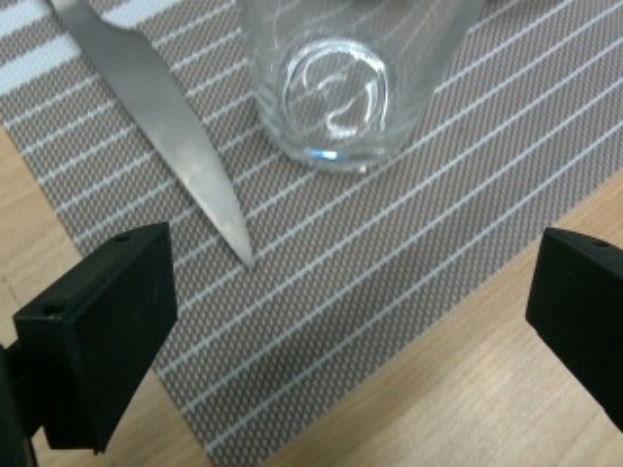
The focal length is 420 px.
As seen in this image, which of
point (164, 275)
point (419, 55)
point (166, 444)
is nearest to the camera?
point (164, 275)

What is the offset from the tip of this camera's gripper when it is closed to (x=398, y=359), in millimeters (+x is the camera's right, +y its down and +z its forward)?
(17, 31, 16)

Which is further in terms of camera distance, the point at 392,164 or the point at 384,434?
the point at 392,164

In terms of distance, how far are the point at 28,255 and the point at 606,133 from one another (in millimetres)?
204

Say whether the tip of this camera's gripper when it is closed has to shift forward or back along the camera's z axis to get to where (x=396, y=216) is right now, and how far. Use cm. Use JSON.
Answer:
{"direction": "forward", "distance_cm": 2.8}

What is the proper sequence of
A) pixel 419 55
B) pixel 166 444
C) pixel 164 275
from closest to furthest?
pixel 164 275 → pixel 166 444 → pixel 419 55

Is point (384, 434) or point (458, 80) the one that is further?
point (458, 80)

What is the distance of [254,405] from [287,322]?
2.6 centimetres

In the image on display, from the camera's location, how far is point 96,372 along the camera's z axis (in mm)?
68

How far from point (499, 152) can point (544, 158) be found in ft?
0.053

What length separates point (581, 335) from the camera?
0.269 feet

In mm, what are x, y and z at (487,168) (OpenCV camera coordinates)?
(62, -23, 148)

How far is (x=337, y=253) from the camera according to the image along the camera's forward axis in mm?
138

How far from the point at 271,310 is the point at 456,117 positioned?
0.095 metres

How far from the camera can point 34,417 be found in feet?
0.212

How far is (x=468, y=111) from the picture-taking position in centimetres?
15.3

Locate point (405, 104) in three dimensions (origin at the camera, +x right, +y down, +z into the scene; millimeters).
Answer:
(33, -45, 145)

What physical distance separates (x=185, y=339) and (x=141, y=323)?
0.050 m

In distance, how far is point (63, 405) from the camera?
0.215 feet

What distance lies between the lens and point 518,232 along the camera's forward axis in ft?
0.465

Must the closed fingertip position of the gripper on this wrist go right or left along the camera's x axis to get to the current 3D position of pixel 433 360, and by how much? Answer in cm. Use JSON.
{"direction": "right", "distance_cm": 2.7}

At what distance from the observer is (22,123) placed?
0.147m

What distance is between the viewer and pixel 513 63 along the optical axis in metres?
0.160

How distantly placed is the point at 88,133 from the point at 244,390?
10.2 centimetres

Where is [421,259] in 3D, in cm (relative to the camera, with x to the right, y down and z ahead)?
(3.6, 0.9, 13.8)

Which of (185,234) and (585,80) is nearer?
(185,234)

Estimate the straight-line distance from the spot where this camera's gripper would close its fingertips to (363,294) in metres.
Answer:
0.025
